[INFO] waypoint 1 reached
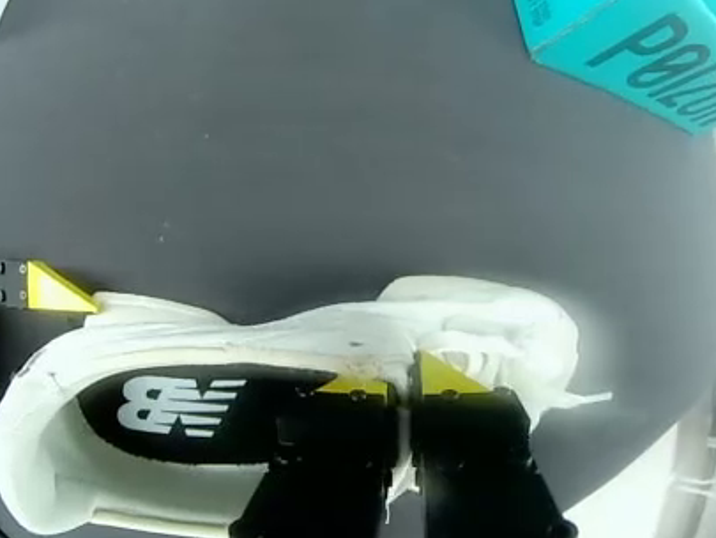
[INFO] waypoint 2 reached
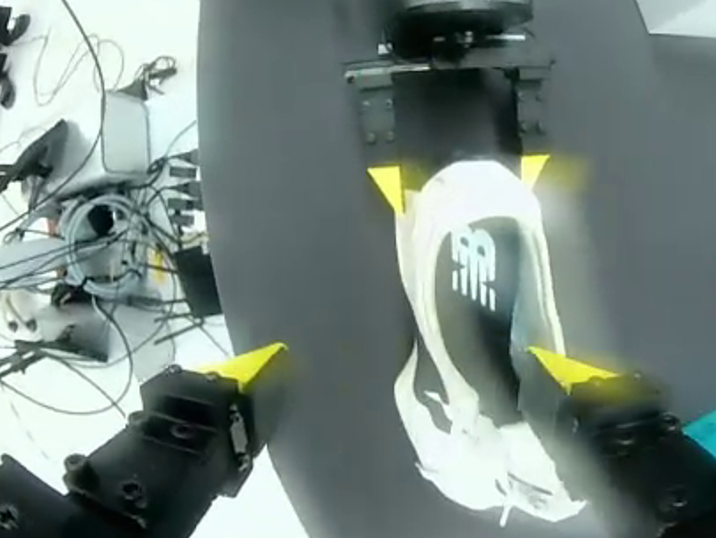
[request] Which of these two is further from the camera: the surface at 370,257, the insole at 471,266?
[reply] surface at 370,257
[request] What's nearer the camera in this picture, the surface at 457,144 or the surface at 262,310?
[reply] surface at 457,144
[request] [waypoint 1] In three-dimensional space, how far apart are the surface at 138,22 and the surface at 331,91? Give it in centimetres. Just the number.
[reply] 14.1
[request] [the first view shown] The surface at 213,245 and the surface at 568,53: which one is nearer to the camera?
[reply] surface at 213,245
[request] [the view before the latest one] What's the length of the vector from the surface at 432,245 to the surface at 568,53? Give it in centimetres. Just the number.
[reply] 21.1
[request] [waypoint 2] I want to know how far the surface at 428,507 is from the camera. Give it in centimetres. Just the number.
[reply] 33.0
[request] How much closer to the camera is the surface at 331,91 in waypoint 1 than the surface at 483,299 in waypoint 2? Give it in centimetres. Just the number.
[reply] 3.2
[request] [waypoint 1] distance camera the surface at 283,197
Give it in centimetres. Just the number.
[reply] 19.9
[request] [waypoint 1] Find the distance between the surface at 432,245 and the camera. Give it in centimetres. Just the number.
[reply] 22.4
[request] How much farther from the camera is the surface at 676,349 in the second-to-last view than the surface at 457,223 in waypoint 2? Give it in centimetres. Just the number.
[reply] 15.2
